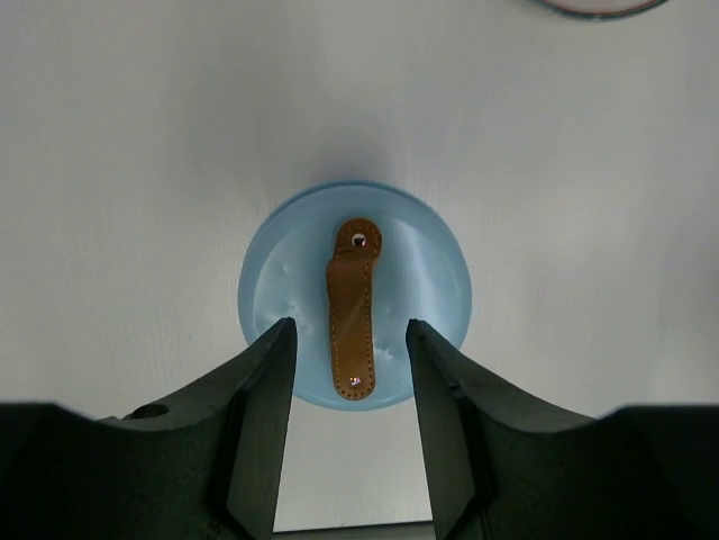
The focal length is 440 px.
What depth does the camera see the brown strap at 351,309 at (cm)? Approximately 17.9 cm.
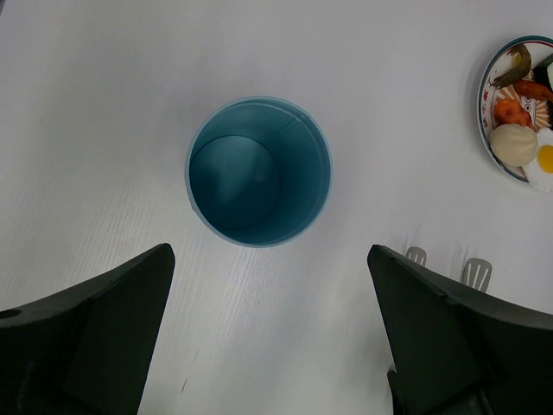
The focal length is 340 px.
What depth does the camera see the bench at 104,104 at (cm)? Approximately 34.4 cm.
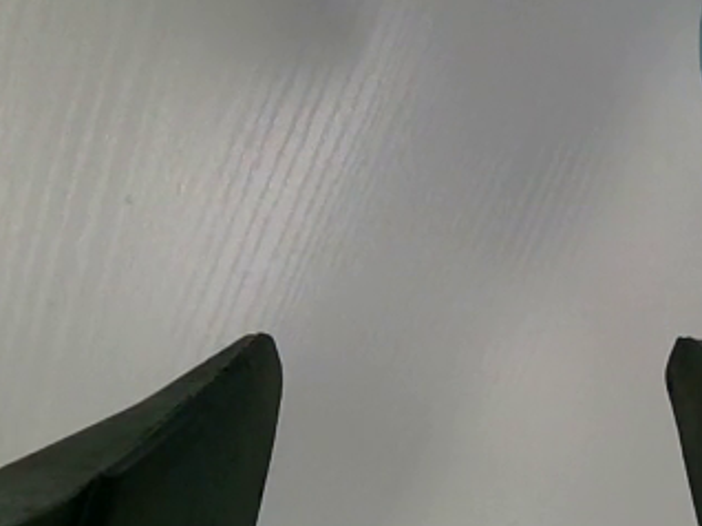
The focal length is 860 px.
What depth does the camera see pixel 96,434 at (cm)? Approximately 10.7 cm.
